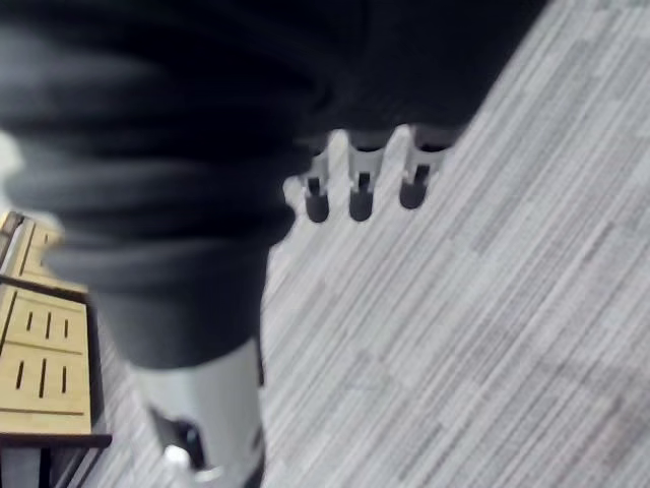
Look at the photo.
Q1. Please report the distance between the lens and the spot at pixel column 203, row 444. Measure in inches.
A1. 2.6 inches

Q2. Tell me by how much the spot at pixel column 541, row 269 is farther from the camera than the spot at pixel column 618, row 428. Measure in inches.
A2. 4.7 inches

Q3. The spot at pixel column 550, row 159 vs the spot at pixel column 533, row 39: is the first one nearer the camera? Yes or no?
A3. yes

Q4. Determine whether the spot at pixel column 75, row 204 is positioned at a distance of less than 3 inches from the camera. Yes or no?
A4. yes

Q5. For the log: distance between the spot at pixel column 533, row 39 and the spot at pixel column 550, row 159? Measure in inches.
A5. 12.2 inches

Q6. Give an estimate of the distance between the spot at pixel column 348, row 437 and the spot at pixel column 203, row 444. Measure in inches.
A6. 25.3 inches

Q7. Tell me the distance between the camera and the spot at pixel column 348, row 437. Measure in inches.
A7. 24.2 inches

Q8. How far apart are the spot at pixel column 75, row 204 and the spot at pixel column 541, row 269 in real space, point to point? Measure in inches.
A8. 24.1 inches

